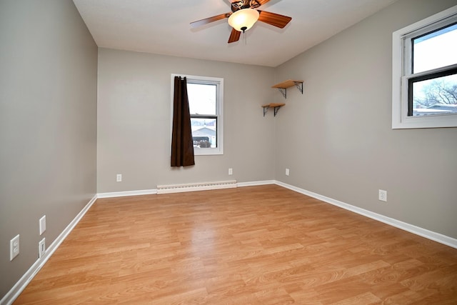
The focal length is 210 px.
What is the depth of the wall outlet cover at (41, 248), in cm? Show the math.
Edge pixels: (41, 239), (41, 257)
True size ~ 13.9 cm
Size in the image = 257 - 239 = 18 px
Depth = focal length * true size / size in the image = 210 * 13.9 / 18 = 162.2 cm
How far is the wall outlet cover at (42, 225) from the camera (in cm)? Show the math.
Edge pixels: (42, 216), (42, 234)
True size ~ 13.6 cm
Size in the image = 234 - 216 = 18 px
Depth = focal length * true size / size in the image = 210 * 13.6 / 18 = 158.7 cm
